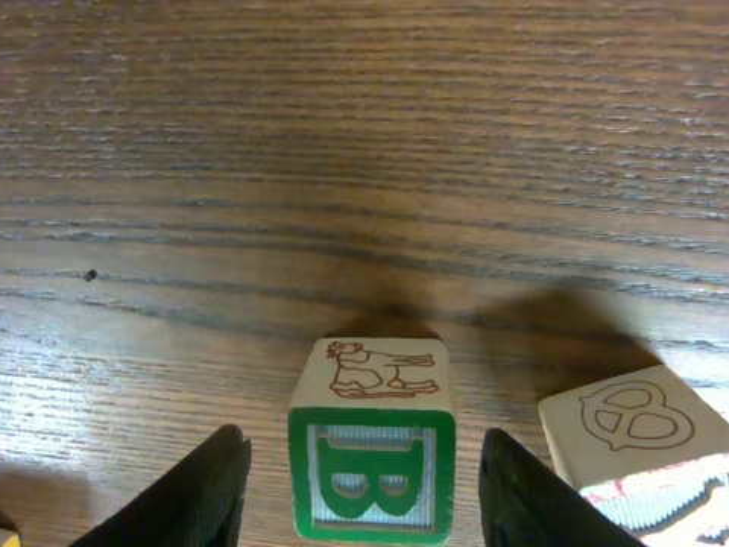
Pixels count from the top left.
Moving the pale block at [653, 456] only sideways to close the gap with the green-faced cube at [372, 423], does it go left or right?
(A) left
(B) right
A
To tow the pale block at [653, 456] farther from the green-faced cube at [372, 423], which way should the robot drag it, left or right?
(A) left
(B) right
B
